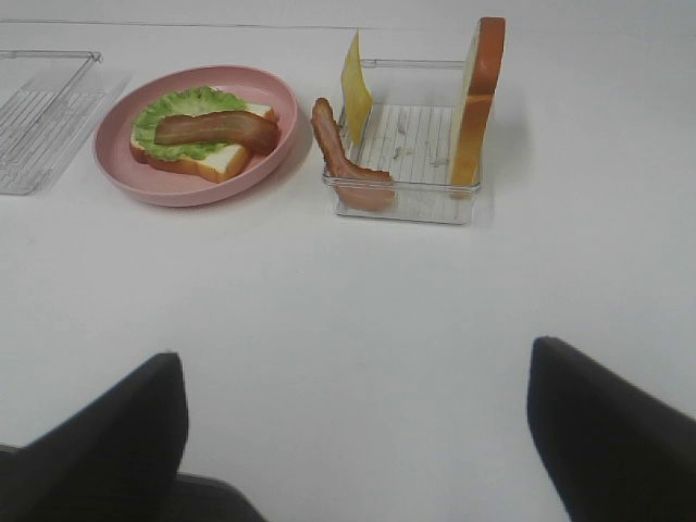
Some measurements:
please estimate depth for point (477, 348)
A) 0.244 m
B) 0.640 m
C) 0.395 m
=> C
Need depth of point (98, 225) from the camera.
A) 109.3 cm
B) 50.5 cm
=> B
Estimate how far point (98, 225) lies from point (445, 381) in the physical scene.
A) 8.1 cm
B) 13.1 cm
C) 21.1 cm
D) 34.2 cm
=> D
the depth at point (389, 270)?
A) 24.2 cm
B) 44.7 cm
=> B
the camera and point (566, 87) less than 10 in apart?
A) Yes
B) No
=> B
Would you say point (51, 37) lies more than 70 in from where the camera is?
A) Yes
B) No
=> B
